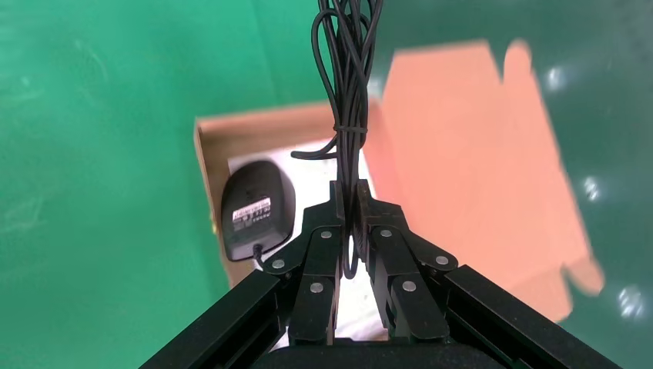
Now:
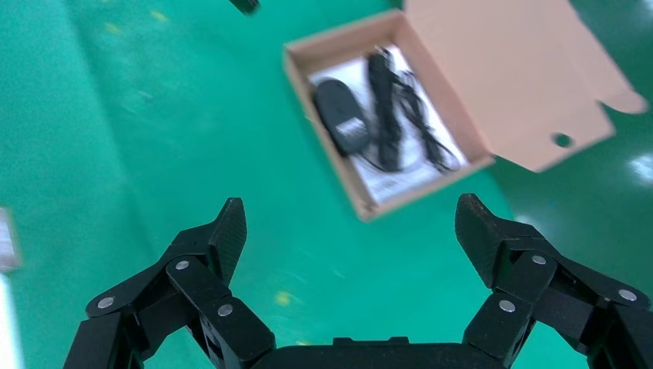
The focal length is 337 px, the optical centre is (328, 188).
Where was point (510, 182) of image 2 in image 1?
hidden
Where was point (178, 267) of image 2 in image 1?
on the gripper
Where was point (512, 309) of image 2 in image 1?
on the gripper
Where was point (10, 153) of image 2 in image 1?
out of view
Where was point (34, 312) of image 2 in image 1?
out of view
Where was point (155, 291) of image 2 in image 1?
on the gripper
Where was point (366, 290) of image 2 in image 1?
out of view
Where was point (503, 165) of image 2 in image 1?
hidden
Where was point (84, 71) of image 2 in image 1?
out of view
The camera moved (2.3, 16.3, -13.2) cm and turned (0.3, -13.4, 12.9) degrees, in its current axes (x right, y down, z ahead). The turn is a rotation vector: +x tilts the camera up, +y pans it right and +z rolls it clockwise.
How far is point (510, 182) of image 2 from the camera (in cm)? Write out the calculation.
Same point in image 1: hidden, so can't triangulate
Depth by eye ≈ 43.9 cm
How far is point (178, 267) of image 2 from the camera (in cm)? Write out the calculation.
Same point in image 1: it moves with the camera, so can't triangulate
Depth by eye ≈ 9.9 cm
